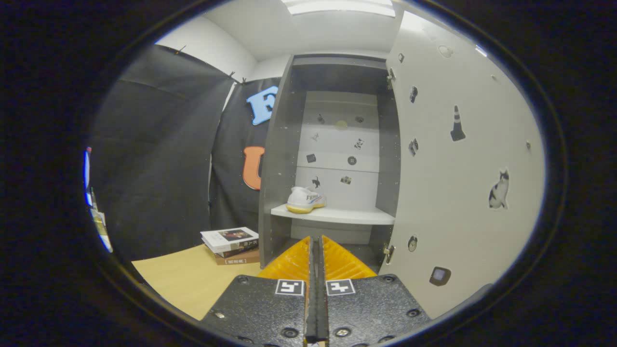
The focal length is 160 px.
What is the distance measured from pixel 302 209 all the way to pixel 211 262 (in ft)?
1.76

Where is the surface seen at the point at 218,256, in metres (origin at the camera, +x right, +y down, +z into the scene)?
(-0.396, 0.365, 0.493)

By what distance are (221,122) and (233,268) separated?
1.14 metres

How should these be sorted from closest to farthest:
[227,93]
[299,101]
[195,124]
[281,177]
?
[281,177], [299,101], [195,124], [227,93]

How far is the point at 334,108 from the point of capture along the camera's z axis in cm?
66.3

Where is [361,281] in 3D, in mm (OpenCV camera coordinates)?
(26, 64, 66)

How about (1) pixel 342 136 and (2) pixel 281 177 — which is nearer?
(2) pixel 281 177

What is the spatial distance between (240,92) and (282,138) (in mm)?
1059

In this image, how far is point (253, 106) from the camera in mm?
1014

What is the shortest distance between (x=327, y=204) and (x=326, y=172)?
0.15m

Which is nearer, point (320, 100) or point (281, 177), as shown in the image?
point (281, 177)

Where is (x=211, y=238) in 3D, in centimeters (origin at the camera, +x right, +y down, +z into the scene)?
(-42.7, 28.4, 51.7)

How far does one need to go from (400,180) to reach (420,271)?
0.28 m

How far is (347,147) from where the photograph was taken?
2.108ft

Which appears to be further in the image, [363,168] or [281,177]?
[363,168]

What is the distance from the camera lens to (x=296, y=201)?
0.39 meters

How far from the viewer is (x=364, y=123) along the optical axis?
0.64 m

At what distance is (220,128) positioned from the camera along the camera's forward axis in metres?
1.00

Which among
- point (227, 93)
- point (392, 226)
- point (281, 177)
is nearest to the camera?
point (392, 226)

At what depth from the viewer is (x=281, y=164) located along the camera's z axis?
0.48 metres

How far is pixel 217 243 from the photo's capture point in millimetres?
493

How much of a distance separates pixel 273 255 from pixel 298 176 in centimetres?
37.8

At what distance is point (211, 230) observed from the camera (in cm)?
96.9
